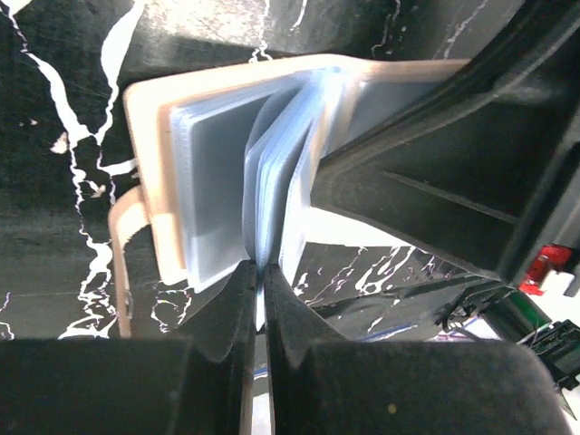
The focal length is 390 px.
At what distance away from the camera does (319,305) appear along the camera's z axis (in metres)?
0.306

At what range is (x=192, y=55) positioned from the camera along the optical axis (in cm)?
12.1

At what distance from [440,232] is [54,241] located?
0.484 ft

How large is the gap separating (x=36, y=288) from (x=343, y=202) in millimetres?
134

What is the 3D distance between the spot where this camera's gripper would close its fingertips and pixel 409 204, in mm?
62

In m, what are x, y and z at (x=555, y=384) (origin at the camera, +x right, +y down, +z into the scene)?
(0.281, 0.178, 0.426)

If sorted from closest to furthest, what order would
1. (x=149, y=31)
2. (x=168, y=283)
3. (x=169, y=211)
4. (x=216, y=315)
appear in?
(x=216, y=315)
(x=149, y=31)
(x=169, y=211)
(x=168, y=283)

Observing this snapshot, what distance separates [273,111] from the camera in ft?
0.457

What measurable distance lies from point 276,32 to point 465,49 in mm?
95

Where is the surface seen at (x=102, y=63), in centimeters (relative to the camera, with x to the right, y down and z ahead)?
(-5.4, -4.4, 11.0)

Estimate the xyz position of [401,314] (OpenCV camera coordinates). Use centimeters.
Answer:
(11.7, 10.2, 42.1)

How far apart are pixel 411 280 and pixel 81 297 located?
276 mm

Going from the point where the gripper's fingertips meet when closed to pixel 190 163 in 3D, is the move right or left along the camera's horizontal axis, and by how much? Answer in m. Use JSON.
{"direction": "left", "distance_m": 0.024}

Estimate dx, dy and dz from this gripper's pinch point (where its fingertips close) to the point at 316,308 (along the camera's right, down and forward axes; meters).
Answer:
(0.032, 0.052, 0.161)

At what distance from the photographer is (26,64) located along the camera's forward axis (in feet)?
0.329

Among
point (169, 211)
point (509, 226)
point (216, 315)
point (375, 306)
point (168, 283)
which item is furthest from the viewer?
point (375, 306)

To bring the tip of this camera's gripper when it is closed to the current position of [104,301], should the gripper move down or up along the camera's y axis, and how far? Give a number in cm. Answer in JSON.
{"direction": "down", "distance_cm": 2.1}

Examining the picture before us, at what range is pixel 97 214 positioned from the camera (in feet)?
0.476

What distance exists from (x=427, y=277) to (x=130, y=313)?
0.272 metres

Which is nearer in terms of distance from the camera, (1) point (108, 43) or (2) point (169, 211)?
(1) point (108, 43)

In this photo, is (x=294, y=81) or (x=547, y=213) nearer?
(x=547, y=213)

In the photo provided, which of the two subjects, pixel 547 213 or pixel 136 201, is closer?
pixel 547 213

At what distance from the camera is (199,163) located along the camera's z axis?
141 mm

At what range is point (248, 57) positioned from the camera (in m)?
0.130

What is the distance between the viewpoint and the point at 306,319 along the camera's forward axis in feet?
0.291

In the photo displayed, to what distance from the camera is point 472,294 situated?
1.539 ft
